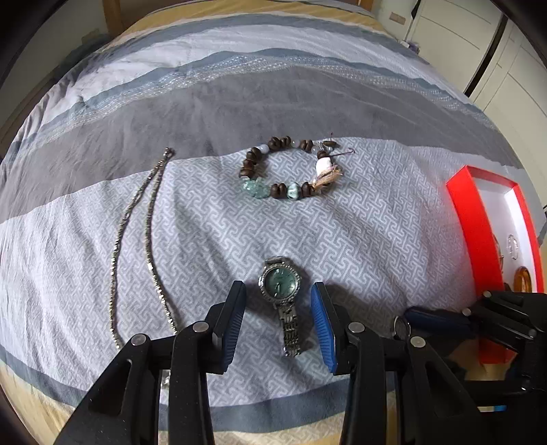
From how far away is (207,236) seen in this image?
129mm

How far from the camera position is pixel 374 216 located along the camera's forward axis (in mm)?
145

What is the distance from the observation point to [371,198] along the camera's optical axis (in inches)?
5.94

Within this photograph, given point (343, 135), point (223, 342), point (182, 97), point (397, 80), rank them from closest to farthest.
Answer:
point (223, 342), point (343, 135), point (182, 97), point (397, 80)

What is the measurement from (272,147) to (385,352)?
155 millimetres

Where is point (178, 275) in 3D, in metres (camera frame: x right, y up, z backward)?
(-0.061, -0.026, -0.117)

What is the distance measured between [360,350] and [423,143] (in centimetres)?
24.9

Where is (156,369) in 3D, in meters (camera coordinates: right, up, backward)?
(-0.049, -0.055, -0.061)

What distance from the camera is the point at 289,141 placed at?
15.9cm

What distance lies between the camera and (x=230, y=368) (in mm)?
100

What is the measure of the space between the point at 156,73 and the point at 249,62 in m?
0.165

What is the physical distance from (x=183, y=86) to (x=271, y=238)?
0.244 metres

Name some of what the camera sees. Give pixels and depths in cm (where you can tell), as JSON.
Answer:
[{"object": "bed", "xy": [342, 219], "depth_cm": 14.1}, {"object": "ring", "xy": [401, 327]}]

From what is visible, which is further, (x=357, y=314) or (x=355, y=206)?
(x=355, y=206)

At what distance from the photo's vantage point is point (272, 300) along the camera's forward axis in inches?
4.53

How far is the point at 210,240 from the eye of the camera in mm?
128

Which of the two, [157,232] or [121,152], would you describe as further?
[121,152]

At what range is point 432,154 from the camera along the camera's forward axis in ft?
0.624
